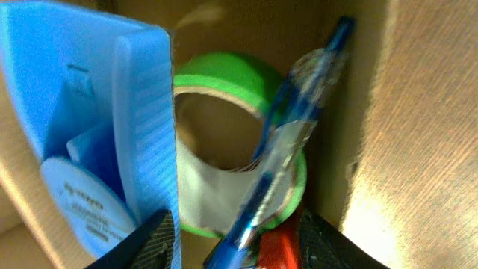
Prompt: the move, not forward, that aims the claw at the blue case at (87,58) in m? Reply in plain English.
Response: 0.05 metres to the left and 0.06 metres up, then it's aligned.

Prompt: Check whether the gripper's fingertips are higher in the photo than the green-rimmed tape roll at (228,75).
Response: Nope.

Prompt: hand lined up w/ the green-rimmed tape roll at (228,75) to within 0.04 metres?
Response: nope

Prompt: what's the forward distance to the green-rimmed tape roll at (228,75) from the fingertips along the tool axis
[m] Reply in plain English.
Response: About 0.03 metres along the axis.

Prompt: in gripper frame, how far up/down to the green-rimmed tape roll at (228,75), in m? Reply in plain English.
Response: The gripper's vertical error to the green-rimmed tape roll at (228,75), expressed in its own frame, is 0.05 metres up.

